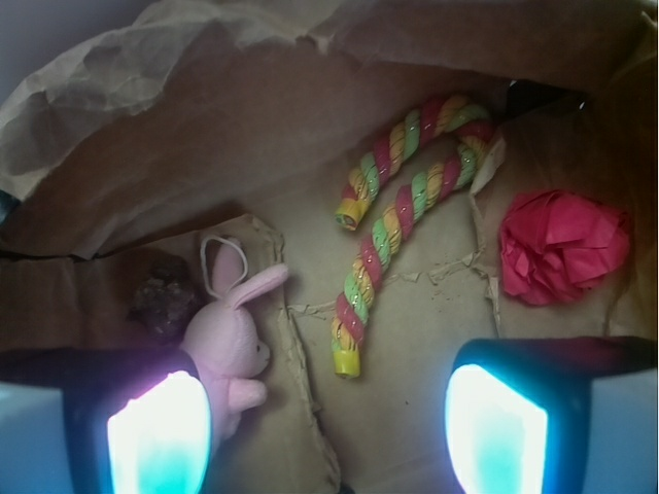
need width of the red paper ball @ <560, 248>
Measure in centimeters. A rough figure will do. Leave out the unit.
5
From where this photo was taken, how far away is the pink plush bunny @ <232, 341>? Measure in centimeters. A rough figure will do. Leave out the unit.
15
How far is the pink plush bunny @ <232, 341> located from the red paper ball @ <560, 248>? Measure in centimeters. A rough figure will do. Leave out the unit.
15
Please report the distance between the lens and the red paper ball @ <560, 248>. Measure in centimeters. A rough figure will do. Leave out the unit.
14
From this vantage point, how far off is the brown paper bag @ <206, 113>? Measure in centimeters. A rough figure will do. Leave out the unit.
13
